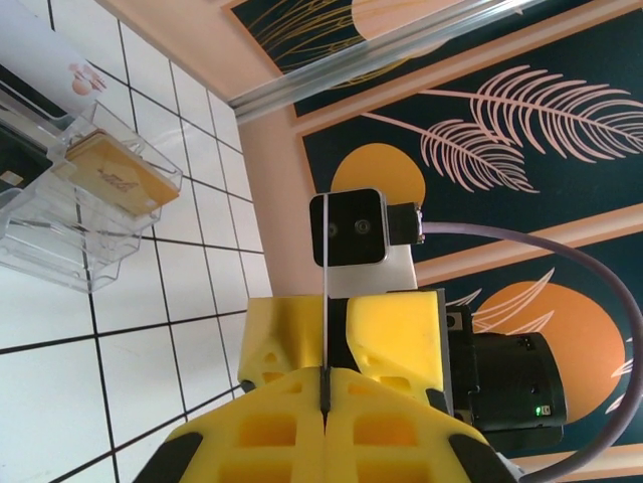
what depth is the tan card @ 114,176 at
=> I'd say 32.2 centimeters.
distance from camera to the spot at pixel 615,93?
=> Close to 64.0 centimeters.
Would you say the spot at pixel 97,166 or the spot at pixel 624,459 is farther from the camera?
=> The spot at pixel 624,459 is the more distant one.
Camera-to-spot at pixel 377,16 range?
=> Looks like 69.4 centimeters.
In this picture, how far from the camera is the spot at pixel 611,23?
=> The spot at pixel 611,23 sits about 65.0 centimeters away.
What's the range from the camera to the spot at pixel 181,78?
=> Depth: 62.6 centimeters.
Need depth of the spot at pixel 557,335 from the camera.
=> Around 64.4 centimeters.
